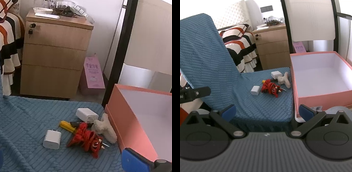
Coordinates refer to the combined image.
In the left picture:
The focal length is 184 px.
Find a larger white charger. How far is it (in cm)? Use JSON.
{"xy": [86, 115], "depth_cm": 55.4}
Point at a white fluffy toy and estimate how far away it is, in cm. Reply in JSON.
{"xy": [104, 128], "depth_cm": 53.3}
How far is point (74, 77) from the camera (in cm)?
124.6
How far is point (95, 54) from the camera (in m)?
1.532
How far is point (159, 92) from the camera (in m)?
0.640
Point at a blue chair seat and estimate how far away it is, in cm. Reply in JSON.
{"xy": [39, 160], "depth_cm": 44.9}
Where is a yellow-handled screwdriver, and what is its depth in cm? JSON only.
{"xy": [66, 124], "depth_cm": 54.9}
